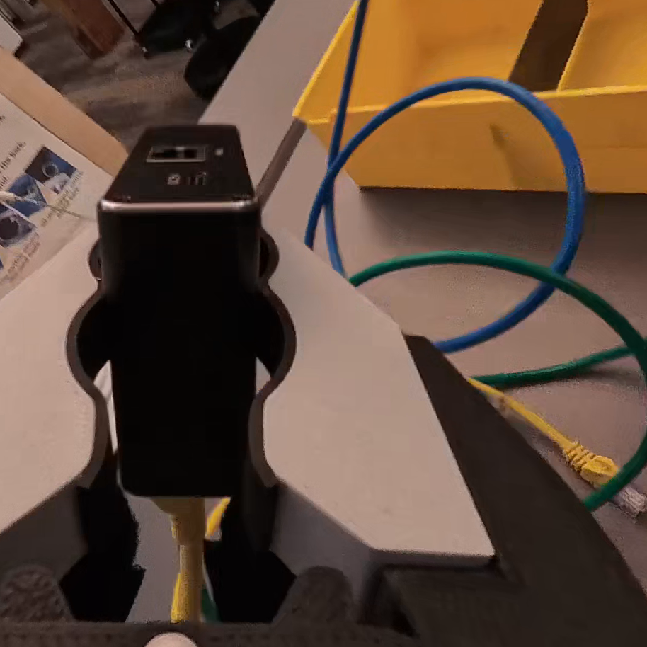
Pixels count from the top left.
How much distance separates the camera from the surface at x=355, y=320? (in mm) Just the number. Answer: 102
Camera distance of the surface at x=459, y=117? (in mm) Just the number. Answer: 388
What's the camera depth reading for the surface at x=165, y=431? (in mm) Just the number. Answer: 108
